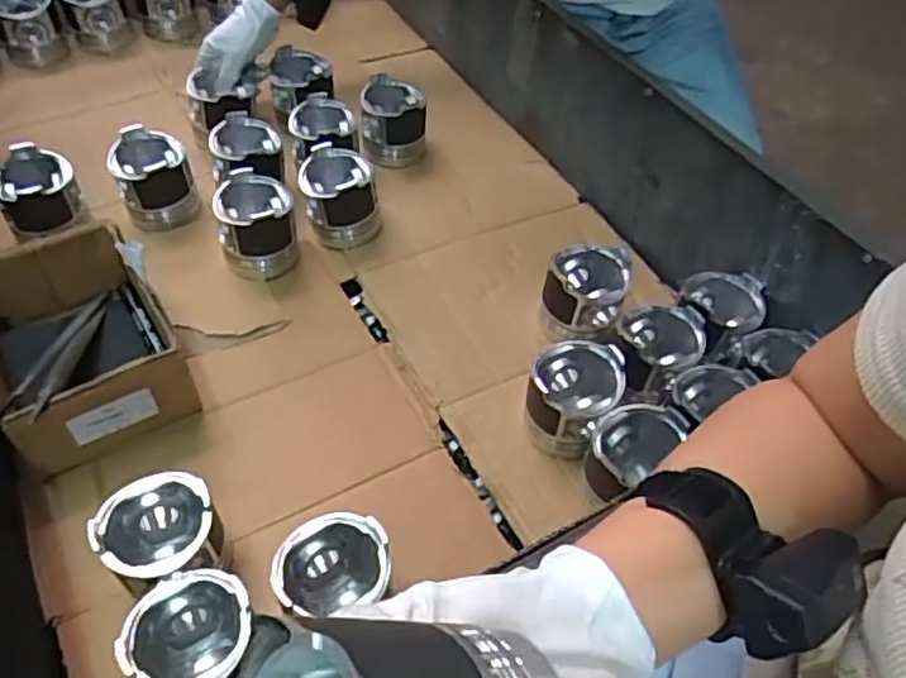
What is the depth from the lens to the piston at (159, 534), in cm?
55.7
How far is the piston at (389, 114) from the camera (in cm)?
93.2
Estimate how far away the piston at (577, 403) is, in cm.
67.2
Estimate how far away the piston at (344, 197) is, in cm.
82.5
